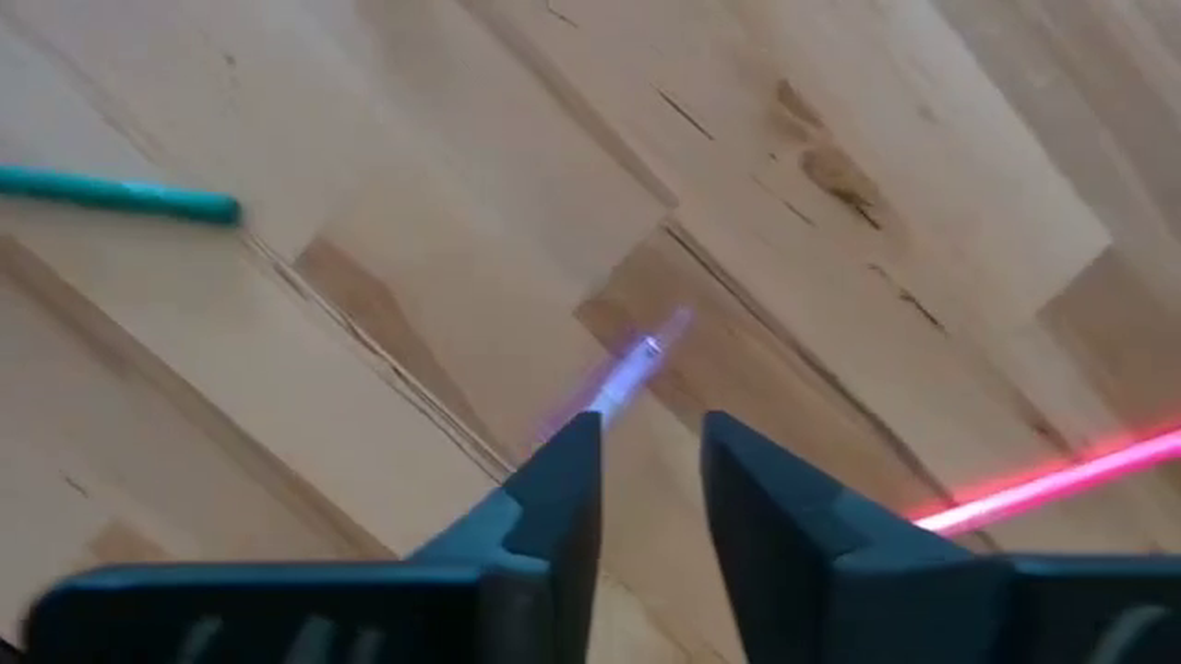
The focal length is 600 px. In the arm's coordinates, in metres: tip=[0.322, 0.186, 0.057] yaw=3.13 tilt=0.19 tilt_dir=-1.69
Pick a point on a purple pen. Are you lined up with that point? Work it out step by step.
Purple pen: at (628, 375)
Spot straight below the gripper: (634, 359)
Gap right in the image ≈ -0.002 m
Gap up in the image ≈ -0.005 m
Image right, in the arm's axes = (cos(yaw), sin(yaw)) = (cos(3.13), sin(3.13)) = (-1.000, 0.012)
Image up, in the arm's axes = (-sin(yaw), cos(yaw)) = (-0.012, -1.000)
Move = gap right · image right + gap up · image up = -0.002 · (-1.000, 0.012) + (-0.005) · (-0.012, -1.000) = (0.002, 0.005) m
Goal = tip + move = (0.322, 0.186) + (0.002, 0.005) = (0.324, 0.191) m
Distance to move = √(0.002² + 0.005²) = 0.005 m
Lined up (within 0.02 m)? 0.005 < 0.02, so yes
